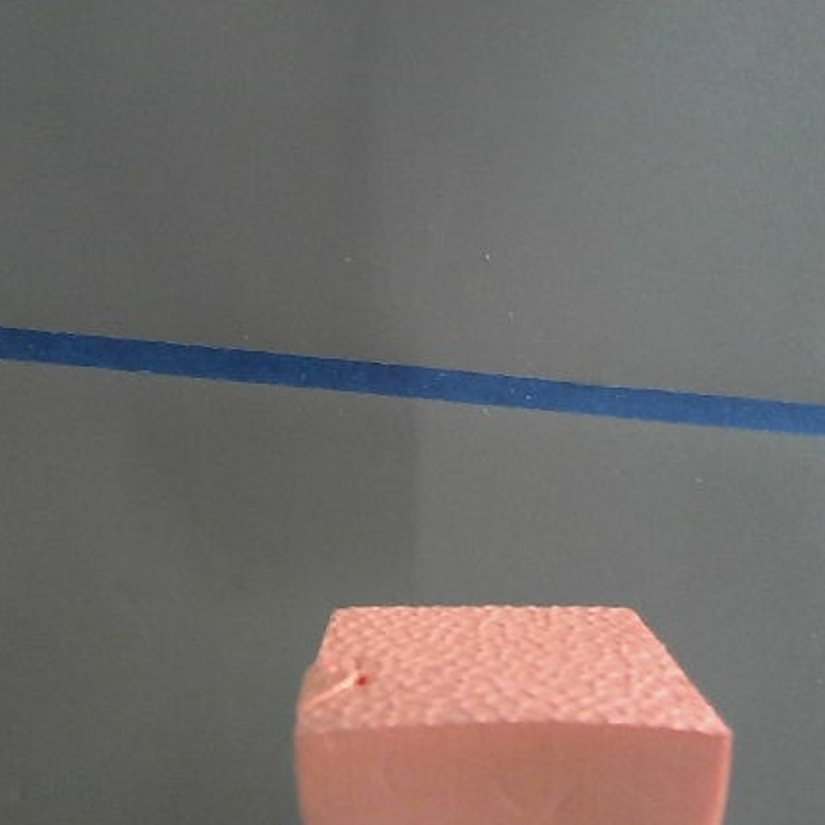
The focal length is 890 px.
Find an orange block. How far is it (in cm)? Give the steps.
Position in the image: (446, 716)
Edges: (298, 718), (718, 718)
Span in the image = 718 − 298 = 420 px
Actual span ≈ 5.5 cm
Depth = focal length × actual span ÷ span in the image = 890 × 5.5 ÷ 420 = 11.7 cm
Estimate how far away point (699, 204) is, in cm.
28.1
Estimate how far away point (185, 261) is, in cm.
27.7
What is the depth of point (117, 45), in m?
0.28
